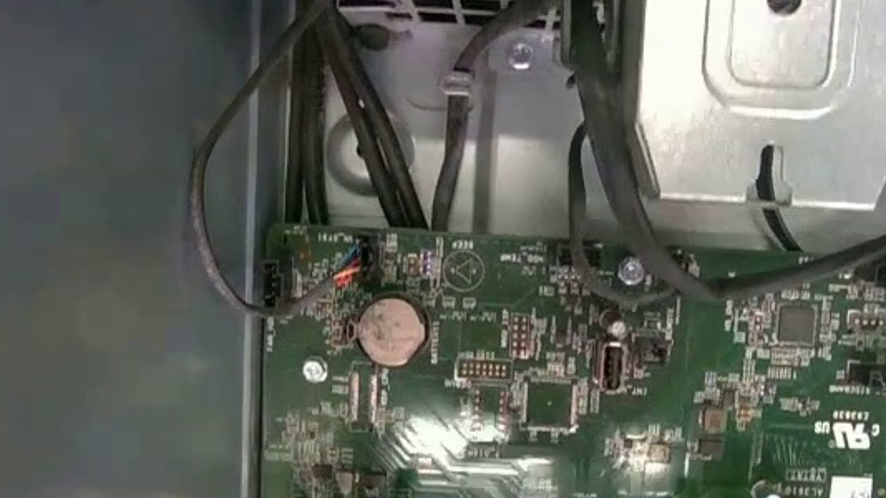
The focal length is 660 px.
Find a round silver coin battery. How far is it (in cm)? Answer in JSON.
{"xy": [392, 327], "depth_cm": 19.8}
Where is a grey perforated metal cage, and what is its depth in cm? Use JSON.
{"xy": [777, 40], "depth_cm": 11.5}
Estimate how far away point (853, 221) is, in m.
0.21
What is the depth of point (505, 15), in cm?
18.3
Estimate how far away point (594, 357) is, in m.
0.20
